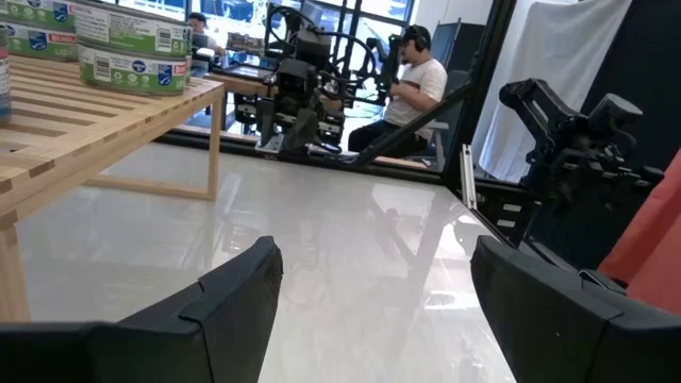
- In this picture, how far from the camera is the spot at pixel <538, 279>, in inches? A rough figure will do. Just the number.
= 3
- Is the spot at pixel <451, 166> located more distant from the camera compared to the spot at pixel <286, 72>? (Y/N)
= Y
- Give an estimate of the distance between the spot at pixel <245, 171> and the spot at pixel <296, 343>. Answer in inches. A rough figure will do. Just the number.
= 15
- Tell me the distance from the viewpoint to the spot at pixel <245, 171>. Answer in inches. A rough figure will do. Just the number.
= 24
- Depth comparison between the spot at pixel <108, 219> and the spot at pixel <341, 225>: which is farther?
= spot at pixel <341, 225>
